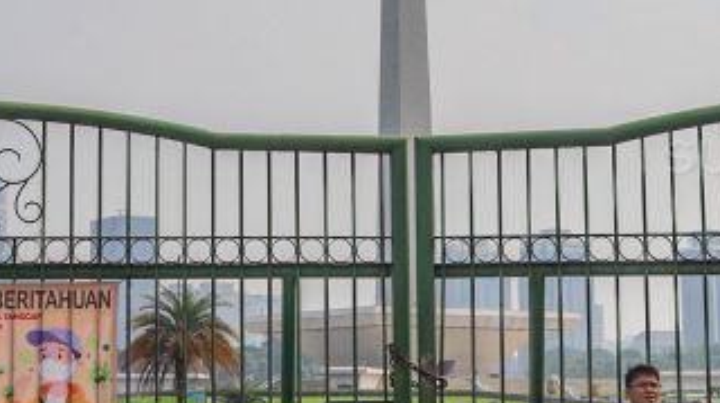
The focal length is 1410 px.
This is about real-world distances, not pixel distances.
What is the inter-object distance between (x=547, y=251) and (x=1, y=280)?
103 inches

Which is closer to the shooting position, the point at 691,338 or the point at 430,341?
the point at 430,341

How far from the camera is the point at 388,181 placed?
23.8 feet

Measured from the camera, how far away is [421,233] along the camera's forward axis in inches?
265

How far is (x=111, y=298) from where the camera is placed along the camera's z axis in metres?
6.67

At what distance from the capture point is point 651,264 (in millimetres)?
6824

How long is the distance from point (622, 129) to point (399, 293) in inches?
54.0

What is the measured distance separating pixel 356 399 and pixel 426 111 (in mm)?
28983

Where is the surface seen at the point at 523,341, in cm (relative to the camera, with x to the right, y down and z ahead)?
(144, 123, 1272)

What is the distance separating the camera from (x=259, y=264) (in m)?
6.68

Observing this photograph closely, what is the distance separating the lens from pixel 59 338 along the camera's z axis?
21.9 feet

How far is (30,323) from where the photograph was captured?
6.66 metres

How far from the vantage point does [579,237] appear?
22.3 feet

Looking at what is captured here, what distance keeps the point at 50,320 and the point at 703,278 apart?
10.3ft

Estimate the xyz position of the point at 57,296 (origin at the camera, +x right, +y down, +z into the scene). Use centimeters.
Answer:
(-144, 45, 665)

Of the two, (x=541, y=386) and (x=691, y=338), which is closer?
(x=541, y=386)

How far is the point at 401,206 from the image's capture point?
6758 mm

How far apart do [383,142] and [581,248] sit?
1.06m

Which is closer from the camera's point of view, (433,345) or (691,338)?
(433,345)

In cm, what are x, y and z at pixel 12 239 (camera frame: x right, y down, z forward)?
(-164, 18, 657)

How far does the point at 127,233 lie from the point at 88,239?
183 millimetres
